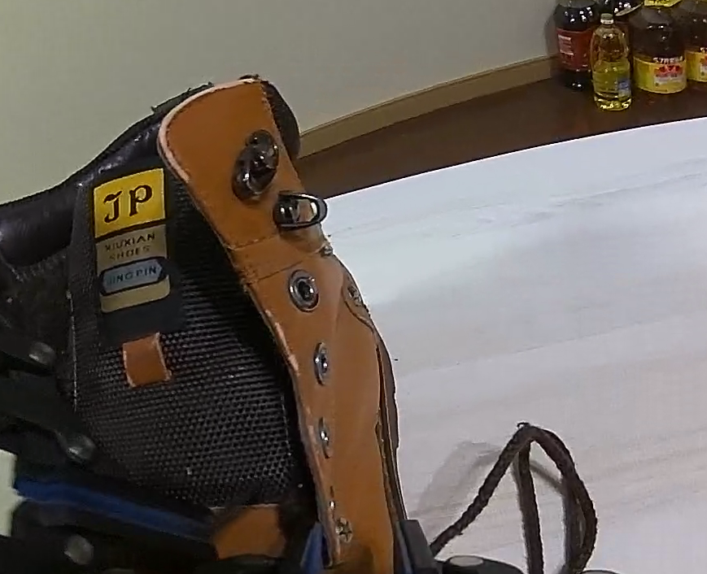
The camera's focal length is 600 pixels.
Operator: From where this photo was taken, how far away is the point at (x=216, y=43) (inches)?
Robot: About 59.5in.
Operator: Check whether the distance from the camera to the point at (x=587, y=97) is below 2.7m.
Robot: yep
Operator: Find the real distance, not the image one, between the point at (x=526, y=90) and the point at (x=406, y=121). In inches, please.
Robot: They're about 15.2in apart.
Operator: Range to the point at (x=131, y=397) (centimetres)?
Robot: Roughly 14.0cm.
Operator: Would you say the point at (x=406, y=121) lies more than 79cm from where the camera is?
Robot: yep
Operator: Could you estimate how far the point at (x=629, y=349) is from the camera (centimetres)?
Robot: Depth: 27.9cm.
